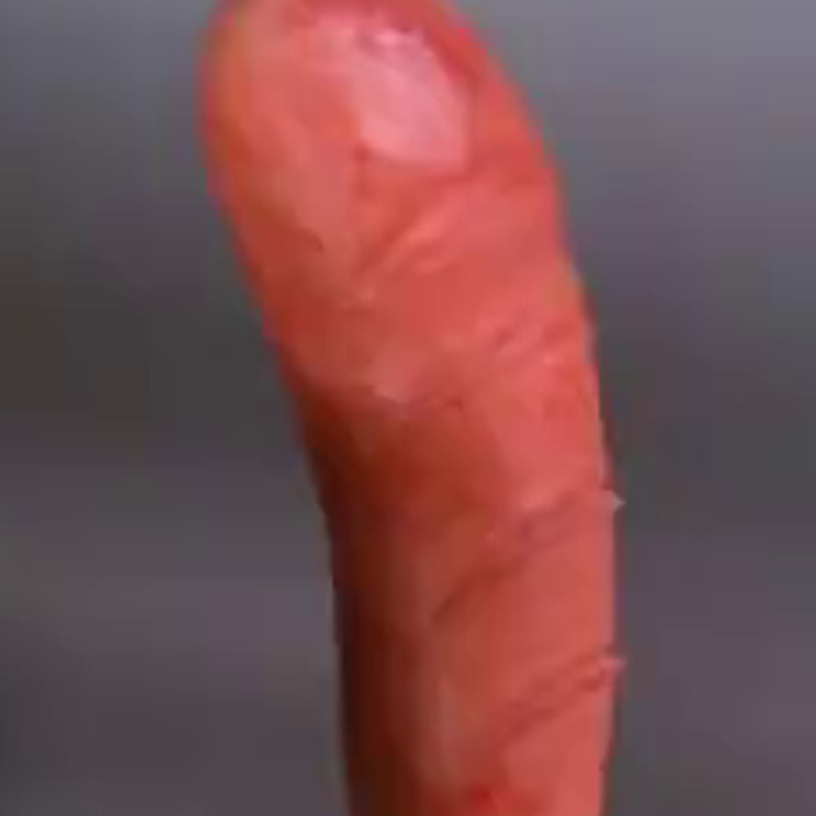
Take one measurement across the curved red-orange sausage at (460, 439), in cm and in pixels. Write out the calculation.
Actual size ≈ 2.4 cm
Opposite edges: (314, 471), (598, 409)
Size in the image = √((598 − 314)² + (471 − 409)²) = 291 px
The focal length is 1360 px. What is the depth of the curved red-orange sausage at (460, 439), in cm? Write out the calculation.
Depth = focal length × actual size ÷ size in the image = 1360 × 2.4 ÷ 291 = 11.2 cm
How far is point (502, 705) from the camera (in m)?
0.12
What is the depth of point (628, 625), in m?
0.30
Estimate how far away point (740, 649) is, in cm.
30.6
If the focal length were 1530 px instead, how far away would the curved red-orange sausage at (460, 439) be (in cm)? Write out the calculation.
Depth = focal length × actual size ÷ size in the image = 1530 × 2.4 ÷ 291 = 12.6 cm
